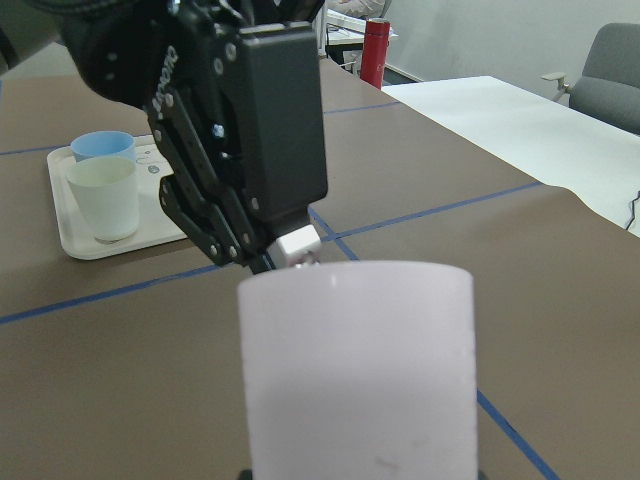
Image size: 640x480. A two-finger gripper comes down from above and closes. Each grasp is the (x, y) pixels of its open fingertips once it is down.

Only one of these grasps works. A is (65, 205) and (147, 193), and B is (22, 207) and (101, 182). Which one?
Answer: A

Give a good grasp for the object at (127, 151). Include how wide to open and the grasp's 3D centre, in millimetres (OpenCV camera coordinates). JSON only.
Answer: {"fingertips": [[66, 192], [145, 183]], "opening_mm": 87, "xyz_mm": [-256, -60, 552]}

